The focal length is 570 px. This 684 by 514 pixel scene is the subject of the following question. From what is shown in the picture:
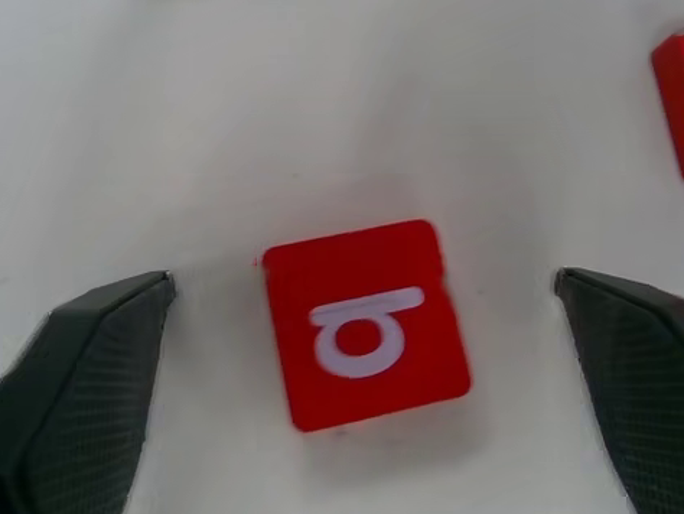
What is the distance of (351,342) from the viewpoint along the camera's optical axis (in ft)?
0.307

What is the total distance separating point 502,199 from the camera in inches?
4.27

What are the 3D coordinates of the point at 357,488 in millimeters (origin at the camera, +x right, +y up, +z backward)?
(3, -39, -96)

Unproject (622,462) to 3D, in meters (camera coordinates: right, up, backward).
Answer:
(0.040, -0.029, -0.081)

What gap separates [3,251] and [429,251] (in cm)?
7.6

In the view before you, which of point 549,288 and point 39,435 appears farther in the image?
point 549,288

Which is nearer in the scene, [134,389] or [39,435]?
[39,435]

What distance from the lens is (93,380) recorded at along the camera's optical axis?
0.227 feet

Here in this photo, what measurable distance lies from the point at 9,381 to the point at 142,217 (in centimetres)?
4.5

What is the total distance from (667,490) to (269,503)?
59 millimetres

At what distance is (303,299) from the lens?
9.5cm

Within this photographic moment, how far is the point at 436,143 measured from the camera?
110 mm

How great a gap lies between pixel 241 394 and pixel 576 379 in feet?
0.193

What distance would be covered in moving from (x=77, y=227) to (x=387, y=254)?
5.7 cm

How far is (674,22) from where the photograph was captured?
118mm

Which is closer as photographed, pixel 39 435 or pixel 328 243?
pixel 39 435

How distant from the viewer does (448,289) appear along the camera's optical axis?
104 mm

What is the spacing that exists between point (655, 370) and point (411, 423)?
0.040m

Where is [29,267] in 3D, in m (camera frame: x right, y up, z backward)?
(-0.056, -0.002, -0.102)

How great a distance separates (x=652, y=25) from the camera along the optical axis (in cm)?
11.7

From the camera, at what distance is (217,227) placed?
0.343ft
